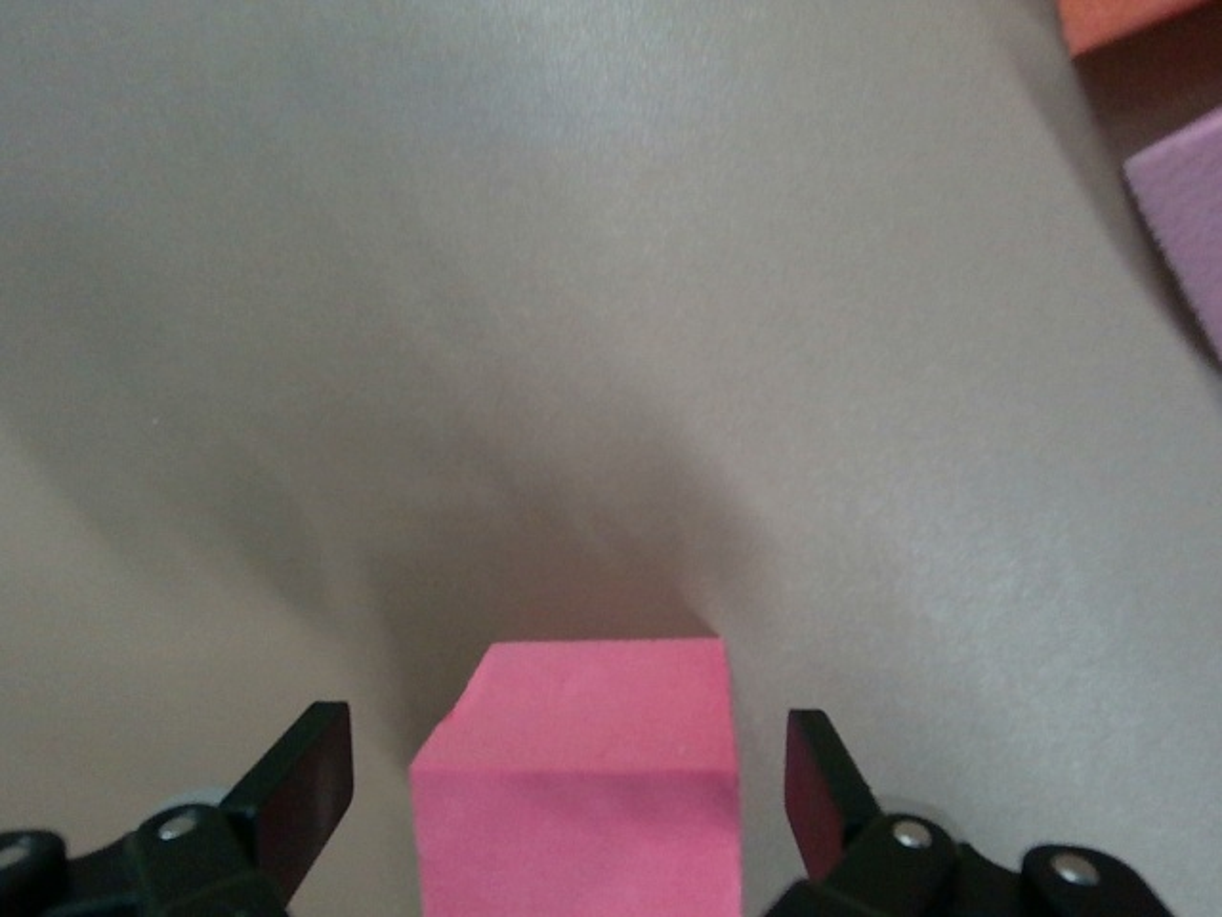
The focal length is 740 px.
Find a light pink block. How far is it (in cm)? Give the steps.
Location: (575, 788)
Opposite edges: (411, 777), (736, 777)
Span in pixels = 736 - 411 = 325 px
Real span ≈ 5.6 cm
Distance = focal length · real span / span in pixels = 740 · 5.6 / 325 = 12.8 cm
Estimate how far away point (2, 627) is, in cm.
20.1
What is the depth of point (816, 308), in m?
0.171
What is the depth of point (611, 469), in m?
0.181
